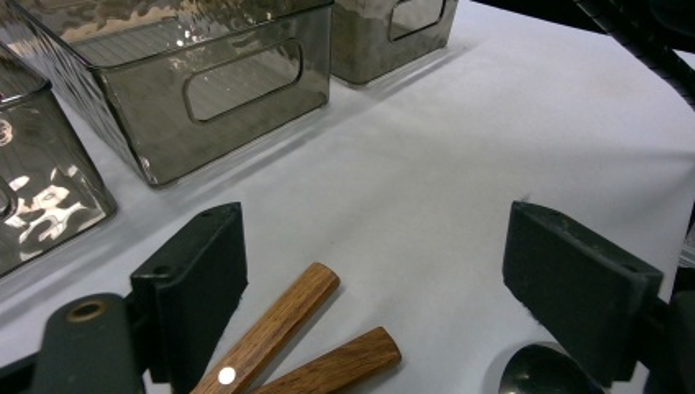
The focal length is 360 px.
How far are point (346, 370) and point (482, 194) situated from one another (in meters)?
0.14

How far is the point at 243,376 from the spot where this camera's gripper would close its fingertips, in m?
0.08

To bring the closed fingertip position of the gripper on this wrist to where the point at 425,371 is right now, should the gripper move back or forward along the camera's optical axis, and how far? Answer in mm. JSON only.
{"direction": "forward", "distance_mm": 32}

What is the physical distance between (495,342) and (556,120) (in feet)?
0.68

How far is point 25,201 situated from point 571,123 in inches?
13.84

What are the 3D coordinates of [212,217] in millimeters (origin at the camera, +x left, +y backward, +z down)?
(33, -88, 5)

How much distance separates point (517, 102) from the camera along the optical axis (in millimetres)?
304

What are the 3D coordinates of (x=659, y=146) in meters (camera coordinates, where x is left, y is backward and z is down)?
(-0.235, -0.266, -0.038)

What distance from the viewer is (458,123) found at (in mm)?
277

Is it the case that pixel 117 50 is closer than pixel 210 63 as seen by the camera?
No

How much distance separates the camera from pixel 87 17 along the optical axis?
0.35 m

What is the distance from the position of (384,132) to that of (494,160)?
0.262 ft

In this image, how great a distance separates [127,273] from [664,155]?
358mm

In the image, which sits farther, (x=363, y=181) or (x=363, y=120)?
(x=363, y=120)

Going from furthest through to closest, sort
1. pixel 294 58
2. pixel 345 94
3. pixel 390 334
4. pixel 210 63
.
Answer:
pixel 345 94 → pixel 294 58 → pixel 210 63 → pixel 390 334

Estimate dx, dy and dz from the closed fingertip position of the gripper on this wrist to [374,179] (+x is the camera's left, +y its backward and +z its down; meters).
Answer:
(-0.008, -0.114, -0.019)

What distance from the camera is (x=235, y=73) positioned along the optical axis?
0.21m

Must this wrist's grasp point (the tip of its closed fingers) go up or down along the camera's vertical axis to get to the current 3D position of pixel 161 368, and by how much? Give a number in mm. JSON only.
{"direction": "down", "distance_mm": 25}

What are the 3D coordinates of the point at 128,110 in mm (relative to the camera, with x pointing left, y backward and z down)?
(108, -174, -43)

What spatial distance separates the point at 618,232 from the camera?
20.3cm

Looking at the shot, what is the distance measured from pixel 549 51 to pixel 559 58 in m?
0.02

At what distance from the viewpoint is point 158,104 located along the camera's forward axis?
181 millimetres

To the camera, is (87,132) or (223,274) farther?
(87,132)

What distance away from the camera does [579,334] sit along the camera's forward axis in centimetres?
7.1

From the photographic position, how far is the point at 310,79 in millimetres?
255

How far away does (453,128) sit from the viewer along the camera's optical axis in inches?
10.71

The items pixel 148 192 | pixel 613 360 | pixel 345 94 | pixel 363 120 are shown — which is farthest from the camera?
pixel 345 94
